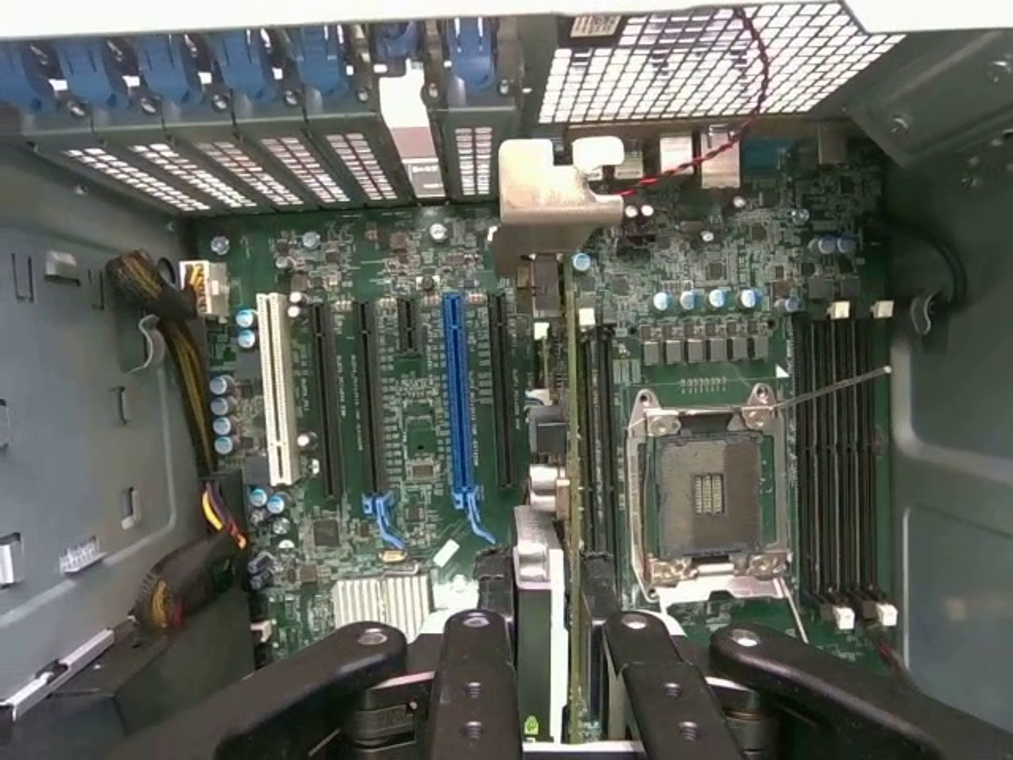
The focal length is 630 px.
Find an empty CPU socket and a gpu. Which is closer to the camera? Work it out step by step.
Empty CPU socket: at (705, 496), depth ≈ 29.6 cm
Gpu: at (538, 635), depth ≈ 12.7 cm
Comparison: 12.7 < 29.6
Closer to the camera: gpu
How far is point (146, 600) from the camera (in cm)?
22.3
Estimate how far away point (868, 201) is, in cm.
29.4
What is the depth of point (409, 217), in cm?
28.6
